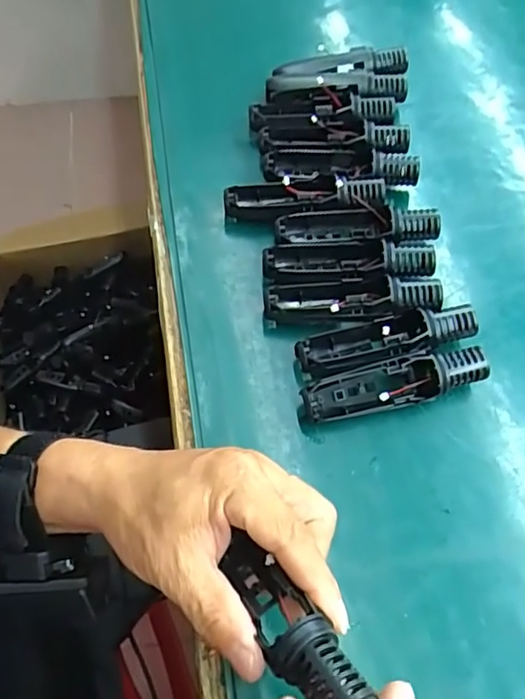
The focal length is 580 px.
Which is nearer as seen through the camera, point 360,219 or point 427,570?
point 427,570

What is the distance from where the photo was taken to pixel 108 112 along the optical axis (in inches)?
64.17

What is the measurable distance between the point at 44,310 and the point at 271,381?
72.9cm

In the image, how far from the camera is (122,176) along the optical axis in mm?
1827

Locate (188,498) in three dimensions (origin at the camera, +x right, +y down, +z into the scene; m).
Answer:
(-0.035, 0.070, 0.271)

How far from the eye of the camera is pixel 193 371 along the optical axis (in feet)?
1.274

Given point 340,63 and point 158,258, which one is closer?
point 158,258

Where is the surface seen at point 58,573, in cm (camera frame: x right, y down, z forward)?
(-10.9, 12.0, 30.8)

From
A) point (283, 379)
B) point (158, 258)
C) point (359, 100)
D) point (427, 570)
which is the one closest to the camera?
point (427, 570)

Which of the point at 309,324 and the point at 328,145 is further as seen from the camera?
the point at 328,145

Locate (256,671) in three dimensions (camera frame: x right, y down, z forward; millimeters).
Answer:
(-2, 138, 245)

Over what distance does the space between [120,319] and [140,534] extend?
2.477ft

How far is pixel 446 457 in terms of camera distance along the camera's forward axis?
1.201 feet

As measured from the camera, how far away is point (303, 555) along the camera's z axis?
0.262 meters

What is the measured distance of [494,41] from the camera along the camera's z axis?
0.589 m

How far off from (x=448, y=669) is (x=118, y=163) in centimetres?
175.1

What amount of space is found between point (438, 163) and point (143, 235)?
0.635 metres

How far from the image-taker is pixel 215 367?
0.393 meters

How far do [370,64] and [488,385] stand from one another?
0.312 metres

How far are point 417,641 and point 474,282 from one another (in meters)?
0.257

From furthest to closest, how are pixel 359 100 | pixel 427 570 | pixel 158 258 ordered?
pixel 359 100, pixel 158 258, pixel 427 570

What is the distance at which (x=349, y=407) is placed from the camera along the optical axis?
37.8 centimetres

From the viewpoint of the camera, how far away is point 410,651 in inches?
12.15
